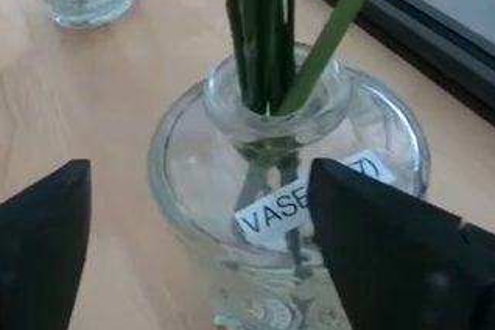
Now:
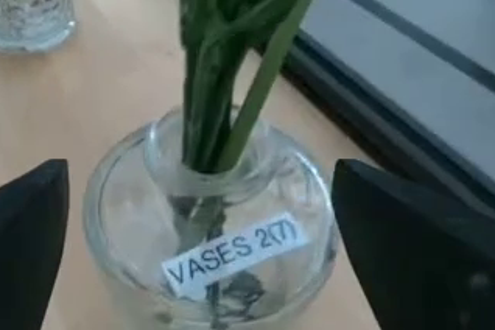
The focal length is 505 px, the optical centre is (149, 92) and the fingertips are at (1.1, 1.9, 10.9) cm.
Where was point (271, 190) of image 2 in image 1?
[346, 128]
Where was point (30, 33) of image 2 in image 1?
[92, 6]
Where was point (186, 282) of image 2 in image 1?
[261, 231]
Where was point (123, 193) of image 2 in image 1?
[188, 146]
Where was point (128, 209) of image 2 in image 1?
[194, 160]
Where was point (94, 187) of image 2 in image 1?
[158, 145]
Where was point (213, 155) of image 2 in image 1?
[277, 96]
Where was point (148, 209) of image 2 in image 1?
[214, 158]
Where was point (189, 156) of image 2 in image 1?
[248, 93]
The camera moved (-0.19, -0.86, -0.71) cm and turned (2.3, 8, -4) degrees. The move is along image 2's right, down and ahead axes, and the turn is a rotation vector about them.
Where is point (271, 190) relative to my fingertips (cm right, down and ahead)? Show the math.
In image 1: (346, 128)
Lens distortion: small
With the camera's turn undone = (346, 128) rotated by (-2.3, -8, 4) degrees = (266, 157)
Shift in y = 157 - 190 = -33 px
Pixels from centre = 157 - 92 = 65 px
Depth = (focal length * move down - pixels from centre * move ahead) / shift = (505 * (-0.86) - 65 * (-0.71)) / (-33) = (-434.3 - (-46.15)) / (-33) = -388.15 / (-33) = 11.8 cm
Right of the camera = (x - centre x) * depth / focal length = (271 - 149) * 11.8 / 505 = 2.9 cm
Down from the camera = (y - centre y) * depth / focal length = (190 - 92) * 11.8 / 505 = 2.3 cm
From the fingertips = (right, down, depth) - fingertips = (2.9, 2.3, 11.8) - (1.1, 1.9, 10.9) = (1.8, 0.4, 0.9) cm
Would the fingertips close on that exact spot? maybe
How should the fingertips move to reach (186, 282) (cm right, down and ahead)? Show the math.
In image 1: (261, 231)
Lens distortion: small
With the camera's turn undone = (261, 231) rotated by (-2.3, -8, 4) degrees = (179, 255)
Shift in y = 255 - 282 = -27 px
Pixels from centre = 255 - 92 = 163 px
Depth = (focal length * move down - pixels from centre * move ahead) / shift = (505 * (-0.86) - 163 * (-0.71)) / (-27) = (-434.3 - (-115.73)) / (-27) = -318.57 / (-27) = 11.8 cm
Right of the camera = (x - centre x) * depth / focal length = (186 - 149) * 11.8 / 505 = 0.9 cm
Down from the camera = (y - centre y) * depth / focal length = (282 - 92) * 11.8 / 505 = 4.4 cm
From the fingertips = (right, down, depth) - fingertips = (0.9, 4.4, 11.8) - (1.1, 1.9, 10.9) = (-0.2, 2.5, 0.9) cm
Would the fingertips close on that exact spot? no
